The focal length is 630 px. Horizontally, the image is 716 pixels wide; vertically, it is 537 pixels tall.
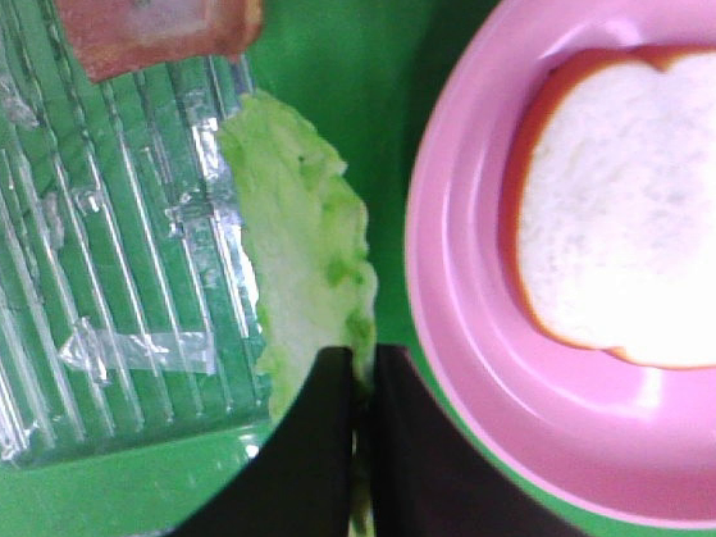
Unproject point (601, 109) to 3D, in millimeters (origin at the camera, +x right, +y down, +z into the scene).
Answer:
(71, -47, 183)

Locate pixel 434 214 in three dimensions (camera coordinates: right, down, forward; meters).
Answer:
(0.024, -0.017, 0.194)

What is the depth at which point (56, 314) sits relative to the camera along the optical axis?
22.2 cm

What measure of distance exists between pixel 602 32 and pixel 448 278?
0.089 metres

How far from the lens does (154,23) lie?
7.50 inches

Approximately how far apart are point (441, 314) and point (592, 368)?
2.53 inches

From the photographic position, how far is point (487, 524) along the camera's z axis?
0.066 metres

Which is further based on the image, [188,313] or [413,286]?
[188,313]

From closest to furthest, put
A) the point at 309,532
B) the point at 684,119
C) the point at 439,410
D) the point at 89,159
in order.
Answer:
the point at 309,532 < the point at 439,410 < the point at 684,119 < the point at 89,159

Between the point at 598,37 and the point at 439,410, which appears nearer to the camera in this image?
the point at 439,410

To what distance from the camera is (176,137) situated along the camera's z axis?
0.204 meters

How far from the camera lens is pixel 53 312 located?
22.1 cm

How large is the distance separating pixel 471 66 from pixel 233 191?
0.088 meters

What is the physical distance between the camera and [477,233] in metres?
0.208

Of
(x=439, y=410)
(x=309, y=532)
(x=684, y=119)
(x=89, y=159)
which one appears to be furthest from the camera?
(x=89, y=159)

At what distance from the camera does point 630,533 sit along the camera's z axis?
26.2 centimetres

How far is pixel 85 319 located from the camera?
0.222m

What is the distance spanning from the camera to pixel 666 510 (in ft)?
0.740

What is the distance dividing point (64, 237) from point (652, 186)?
0.619 feet

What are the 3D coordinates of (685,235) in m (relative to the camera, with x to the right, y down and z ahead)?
(0.100, -0.010, 0.194)

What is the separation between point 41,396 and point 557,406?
183 millimetres

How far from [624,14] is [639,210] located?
5.9cm

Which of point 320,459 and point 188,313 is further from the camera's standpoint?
point 188,313
